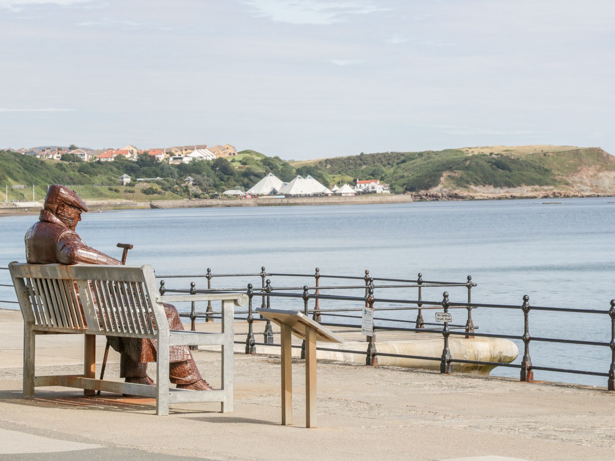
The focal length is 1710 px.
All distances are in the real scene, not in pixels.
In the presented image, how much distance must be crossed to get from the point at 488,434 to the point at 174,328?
3.47 meters

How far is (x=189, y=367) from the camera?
16.3m

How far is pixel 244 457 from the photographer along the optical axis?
12.2 metres

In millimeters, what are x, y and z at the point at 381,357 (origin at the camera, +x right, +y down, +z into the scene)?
(1345, 2305, 30886)

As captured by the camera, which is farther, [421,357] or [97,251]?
[421,357]

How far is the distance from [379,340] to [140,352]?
16602 millimetres

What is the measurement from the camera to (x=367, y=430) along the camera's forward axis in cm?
1463

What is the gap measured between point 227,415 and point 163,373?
3.48ft

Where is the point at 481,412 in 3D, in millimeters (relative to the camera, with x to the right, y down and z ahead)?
(1728, 1811, 17003)

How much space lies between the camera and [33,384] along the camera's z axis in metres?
17.4

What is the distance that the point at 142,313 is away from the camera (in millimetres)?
15457

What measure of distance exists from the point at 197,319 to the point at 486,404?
3429cm

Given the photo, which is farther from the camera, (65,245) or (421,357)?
(421,357)

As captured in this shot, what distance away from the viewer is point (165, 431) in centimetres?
1395

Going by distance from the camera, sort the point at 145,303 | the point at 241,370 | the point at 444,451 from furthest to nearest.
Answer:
1. the point at 241,370
2. the point at 145,303
3. the point at 444,451

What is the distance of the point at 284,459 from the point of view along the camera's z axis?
1208cm

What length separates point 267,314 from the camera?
14.4 metres

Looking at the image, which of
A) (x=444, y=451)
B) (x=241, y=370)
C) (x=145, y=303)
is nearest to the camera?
(x=444, y=451)

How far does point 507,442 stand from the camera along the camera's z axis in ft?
45.1

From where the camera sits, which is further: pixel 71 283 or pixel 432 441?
pixel 71 283

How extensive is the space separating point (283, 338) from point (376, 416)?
1736 mm

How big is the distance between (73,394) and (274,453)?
6073 millimetres

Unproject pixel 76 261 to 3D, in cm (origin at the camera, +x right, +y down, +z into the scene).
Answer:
(-218, 29, 1614)
